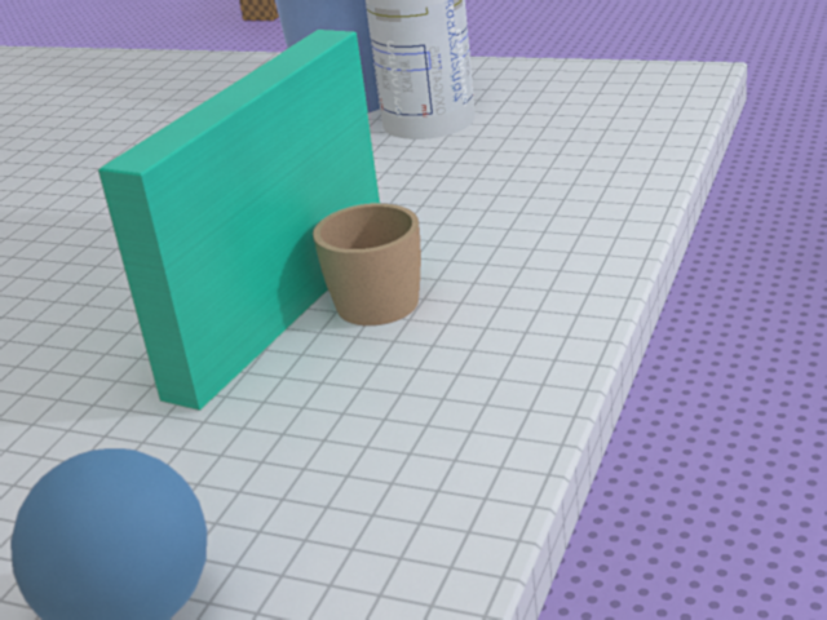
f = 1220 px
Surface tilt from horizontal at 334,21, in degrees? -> About 86 deg.
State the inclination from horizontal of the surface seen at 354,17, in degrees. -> About 86 deg.
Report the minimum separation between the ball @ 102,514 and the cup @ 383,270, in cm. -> About 16.2 cm.
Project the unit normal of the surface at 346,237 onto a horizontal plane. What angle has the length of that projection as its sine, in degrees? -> About 86 deg.
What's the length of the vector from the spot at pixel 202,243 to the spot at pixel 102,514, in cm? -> About 16.5 cm.
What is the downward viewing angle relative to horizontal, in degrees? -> About 31 deg.
